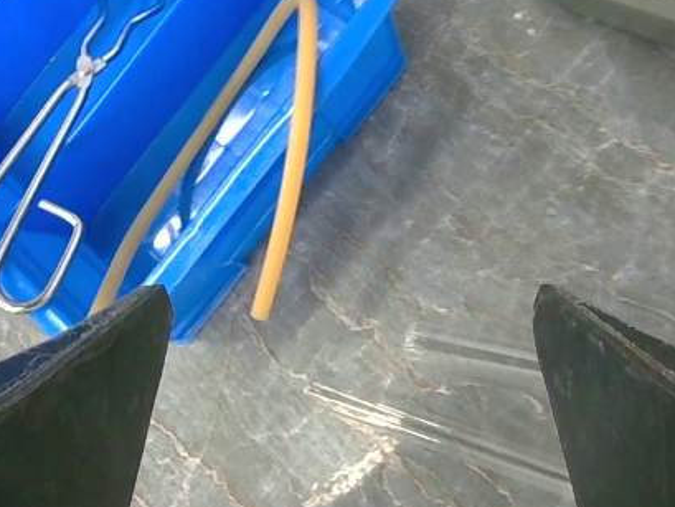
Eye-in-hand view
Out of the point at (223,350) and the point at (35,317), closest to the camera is the point at (35,317).
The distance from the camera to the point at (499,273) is 0.311 m.
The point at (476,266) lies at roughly 0.313 m from the camera.
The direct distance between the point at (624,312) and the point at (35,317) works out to 0.257 m.
